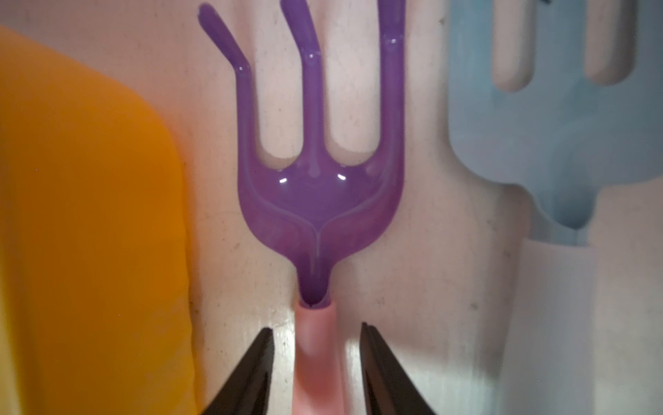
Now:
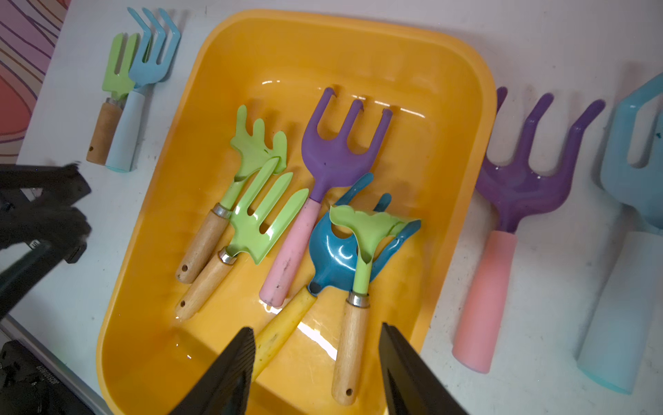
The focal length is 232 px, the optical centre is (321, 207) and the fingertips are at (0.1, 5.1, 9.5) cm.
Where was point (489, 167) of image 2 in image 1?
[267, 180]
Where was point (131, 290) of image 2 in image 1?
out of view
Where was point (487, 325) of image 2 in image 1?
out of view
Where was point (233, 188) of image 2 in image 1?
out of view
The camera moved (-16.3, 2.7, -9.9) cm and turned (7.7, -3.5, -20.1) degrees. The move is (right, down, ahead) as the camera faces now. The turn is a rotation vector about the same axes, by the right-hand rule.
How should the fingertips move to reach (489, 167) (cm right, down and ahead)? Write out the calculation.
Same point in image 1: (267, 180)
Lens distortion: small
Without the rotation = (267, 180) rotated by (-7.7, 3.5, 20.1) degrees = (289, 197)
Parallax in x = 289 − 489 = -200 px
Pixels from centre = 289 − 321 = -32 px
Depth = (focal length × move right − pixels from centre × move ahead) ÷ parallax = (232 × (-16.3) − (-32) × (-9.9)) ÷ (-200) = (-3781.6 − 316.8) ÷ (-200) = -4098.4 ÷ (-200) = 20.5 cm
Right of the camera ≈ 14.9 cm
Down from the camera ≈ -3.2 cm
Offset = (right, down, depth) − fingertips = (14.9, -3.2, 20.5) − (0.1, 5.1, 9.5) = (14.8, -8.3, 11.0) cm
Between the fingers? no
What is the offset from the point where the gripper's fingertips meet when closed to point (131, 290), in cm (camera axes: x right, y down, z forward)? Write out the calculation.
Same point in image 1: out of view, so can't triangulate
Depth by eye ≈ 22.8 cm
Right of the camera ≈ -18.7 cm
Down from the camera ≈ 7.6 cm
Offset = (right, down, depth) − fingertips = (-18.7, 7.6, 22.8) − (0.1, 5.1, 9.5) = (-18.8, 2.5, 13.3) cm
Between the fingers? no
